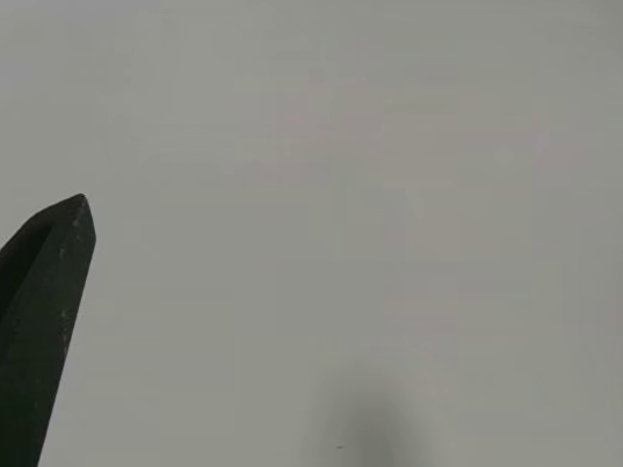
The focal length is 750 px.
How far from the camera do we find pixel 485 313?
0.221 m

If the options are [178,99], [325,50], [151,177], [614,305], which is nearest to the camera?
[614,305]

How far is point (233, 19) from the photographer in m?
0.350

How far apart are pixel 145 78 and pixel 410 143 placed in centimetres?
11.8

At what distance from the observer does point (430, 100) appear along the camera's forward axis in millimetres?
298

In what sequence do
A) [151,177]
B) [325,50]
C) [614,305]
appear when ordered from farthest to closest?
[325,50], [151,177], [614,305]

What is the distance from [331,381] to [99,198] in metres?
0.112

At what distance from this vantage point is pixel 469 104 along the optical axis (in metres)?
0.296

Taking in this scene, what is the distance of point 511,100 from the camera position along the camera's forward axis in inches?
11.69

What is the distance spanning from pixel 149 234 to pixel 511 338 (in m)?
0.120

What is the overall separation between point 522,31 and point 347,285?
0.171 meters

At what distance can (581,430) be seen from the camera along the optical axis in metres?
0.193

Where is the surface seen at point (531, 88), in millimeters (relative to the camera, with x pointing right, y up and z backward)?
(89, 59, -303)

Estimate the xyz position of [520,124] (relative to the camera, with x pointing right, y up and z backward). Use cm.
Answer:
(7.9, 4.1, -28.6)

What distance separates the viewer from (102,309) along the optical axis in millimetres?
226

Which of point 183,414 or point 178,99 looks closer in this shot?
point 183,414

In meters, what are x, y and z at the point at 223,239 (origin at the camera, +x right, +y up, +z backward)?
(-0.029, -0.002, -0.246)

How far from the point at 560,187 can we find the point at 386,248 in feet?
0.225

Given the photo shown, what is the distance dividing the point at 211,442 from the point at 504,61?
20.8 centimetres

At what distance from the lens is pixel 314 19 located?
348mm

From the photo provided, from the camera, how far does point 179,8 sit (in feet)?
1.178

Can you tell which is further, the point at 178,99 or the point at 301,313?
the point at 178,99

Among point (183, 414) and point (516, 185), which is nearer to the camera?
point (183, 414)
